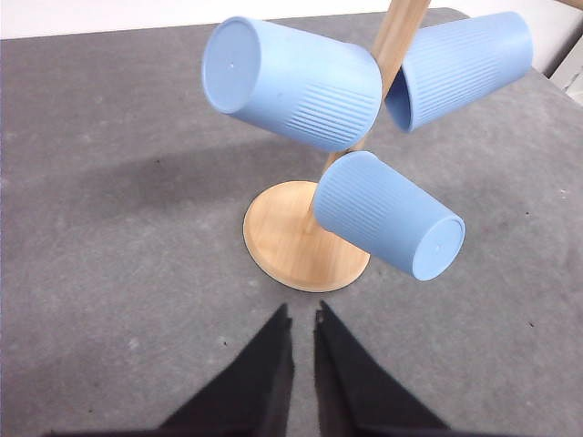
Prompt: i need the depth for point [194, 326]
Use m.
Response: 0.394 m.

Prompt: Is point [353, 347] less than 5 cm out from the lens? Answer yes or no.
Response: No.

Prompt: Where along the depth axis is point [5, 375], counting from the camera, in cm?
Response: 33.4 cm.

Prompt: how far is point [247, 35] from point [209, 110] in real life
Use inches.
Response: 14.5 in.

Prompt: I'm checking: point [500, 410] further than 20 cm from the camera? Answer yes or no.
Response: Yes.

